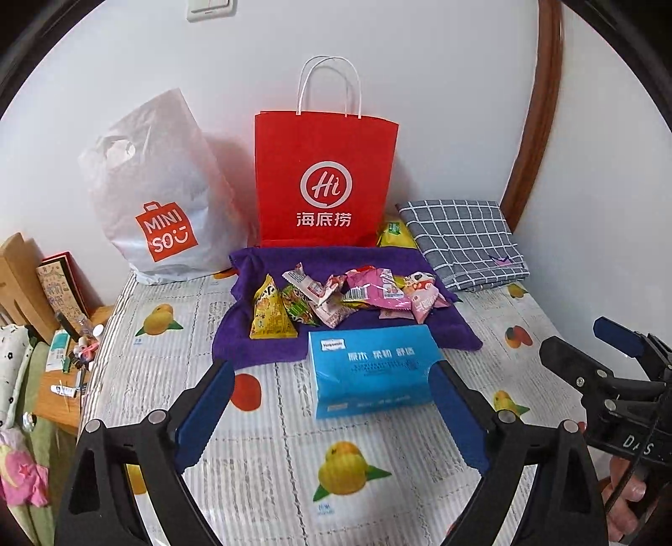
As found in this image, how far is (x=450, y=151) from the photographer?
499 mm

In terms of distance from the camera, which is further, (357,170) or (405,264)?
(405,264)

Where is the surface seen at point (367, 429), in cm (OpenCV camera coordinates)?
(4.2, 15.9, 26.9)

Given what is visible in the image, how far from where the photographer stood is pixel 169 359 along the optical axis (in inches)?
11.88

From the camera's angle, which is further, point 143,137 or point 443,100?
point 443,100

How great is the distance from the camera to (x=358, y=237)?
1.566 ft

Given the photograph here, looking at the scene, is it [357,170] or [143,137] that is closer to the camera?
[143,137]

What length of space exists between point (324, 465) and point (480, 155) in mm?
722

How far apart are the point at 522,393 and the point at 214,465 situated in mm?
442

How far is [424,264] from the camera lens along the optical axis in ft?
1.551

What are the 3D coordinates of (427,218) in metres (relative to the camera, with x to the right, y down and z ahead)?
(0.214, -0.164, 0.532)

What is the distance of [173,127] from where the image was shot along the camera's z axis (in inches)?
9.35

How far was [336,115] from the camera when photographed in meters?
0.323

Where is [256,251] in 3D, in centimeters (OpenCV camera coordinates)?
(-13.3, -7.3, 44.5)

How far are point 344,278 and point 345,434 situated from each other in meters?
0.224

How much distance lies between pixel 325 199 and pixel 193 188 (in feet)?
0.699

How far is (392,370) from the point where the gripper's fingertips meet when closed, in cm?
15.9

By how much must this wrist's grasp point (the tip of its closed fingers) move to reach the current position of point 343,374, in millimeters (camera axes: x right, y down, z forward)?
(13, 50, 129)

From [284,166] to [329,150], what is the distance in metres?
0.074

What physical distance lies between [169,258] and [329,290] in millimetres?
272

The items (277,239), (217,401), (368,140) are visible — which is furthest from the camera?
(277,239)

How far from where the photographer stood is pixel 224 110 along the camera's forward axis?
352 millimetres

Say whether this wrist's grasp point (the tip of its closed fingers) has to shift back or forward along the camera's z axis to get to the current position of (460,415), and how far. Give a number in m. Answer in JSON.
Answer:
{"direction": "back", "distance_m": 0.054}

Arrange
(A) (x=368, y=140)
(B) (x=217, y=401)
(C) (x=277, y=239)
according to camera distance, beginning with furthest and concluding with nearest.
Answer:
(C) (x=277, y=239)
(A) (x=368, y=140)
(B) (x=217, y=401)

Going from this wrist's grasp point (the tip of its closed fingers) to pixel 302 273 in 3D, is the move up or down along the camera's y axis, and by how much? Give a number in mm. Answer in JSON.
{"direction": "up", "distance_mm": 63}

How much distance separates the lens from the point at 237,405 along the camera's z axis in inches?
10.76

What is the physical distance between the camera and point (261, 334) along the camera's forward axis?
0.316 m
